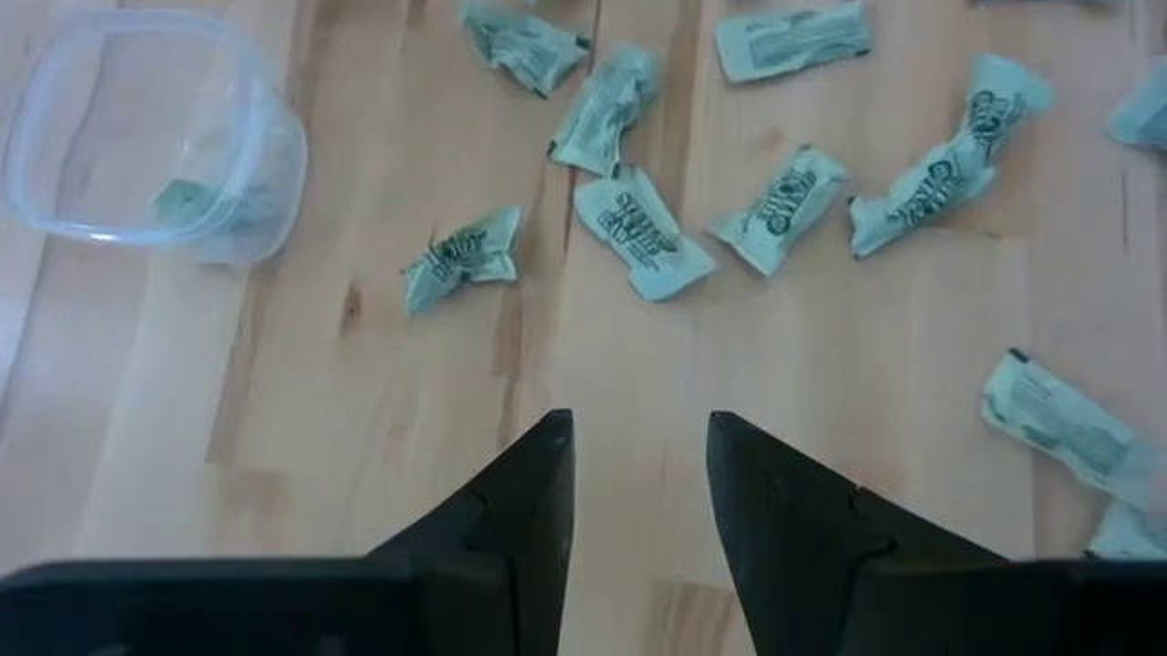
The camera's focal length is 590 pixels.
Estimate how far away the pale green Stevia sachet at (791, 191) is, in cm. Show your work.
Actual size ≈ 5.2 cm
Endpoints: (739, 254), (823, 154)
Size in pixels = √((823 - 739)² + (254 - 154)²) = 131 px
Distance from the camera = focal length · actual size / size in pixels = 590 · 5.2 / 131 = 23.4 cm
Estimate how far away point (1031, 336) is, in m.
0.21
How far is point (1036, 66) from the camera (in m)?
0.23
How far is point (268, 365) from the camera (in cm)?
23.5
